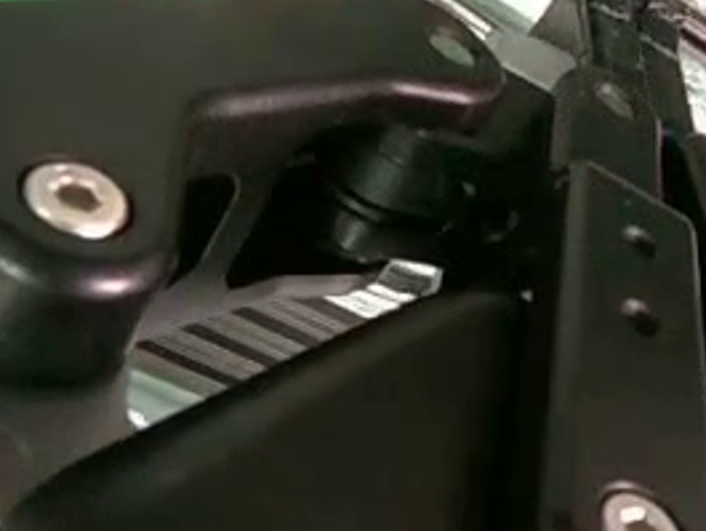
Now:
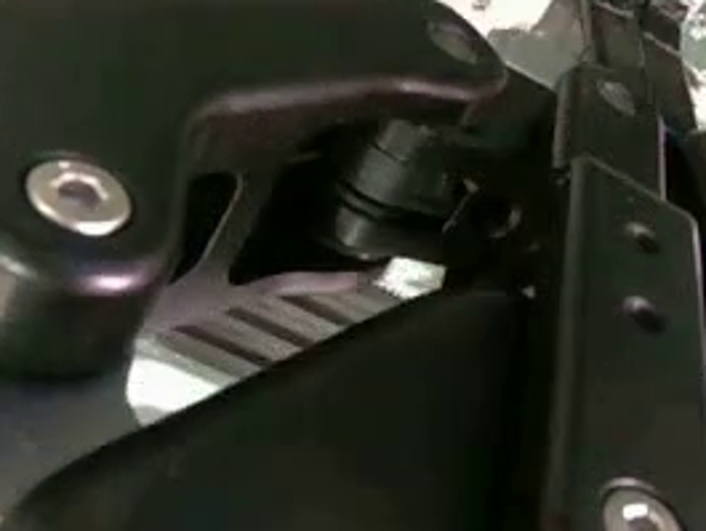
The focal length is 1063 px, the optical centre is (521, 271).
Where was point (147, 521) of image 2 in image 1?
on the gripper
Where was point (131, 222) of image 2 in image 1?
on the gripper
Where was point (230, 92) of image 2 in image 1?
on the gripper
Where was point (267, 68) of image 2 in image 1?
on the gripper
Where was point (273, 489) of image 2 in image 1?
on the gripper
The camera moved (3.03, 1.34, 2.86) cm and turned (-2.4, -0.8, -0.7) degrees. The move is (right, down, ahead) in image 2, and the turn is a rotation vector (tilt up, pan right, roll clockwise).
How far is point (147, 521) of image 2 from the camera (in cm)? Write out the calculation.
Match in image 1: it moves with the camera, so can't triangulate
Depth by eye ≈ 6.2 cm
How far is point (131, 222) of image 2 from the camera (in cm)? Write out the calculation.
Match in image 1: it moves with the camera, so can't triangulate
Depth by eye ≈ 7.6 cm
